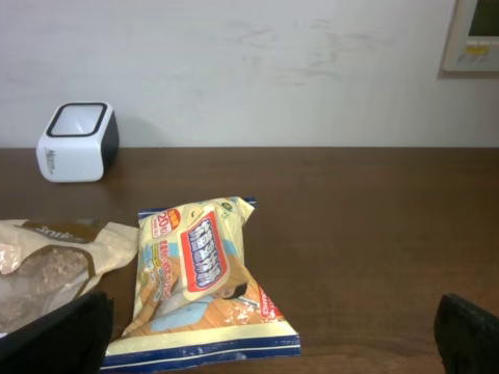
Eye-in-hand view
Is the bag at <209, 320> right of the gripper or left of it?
Left
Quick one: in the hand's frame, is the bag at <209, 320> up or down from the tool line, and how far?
Down: 111 mm
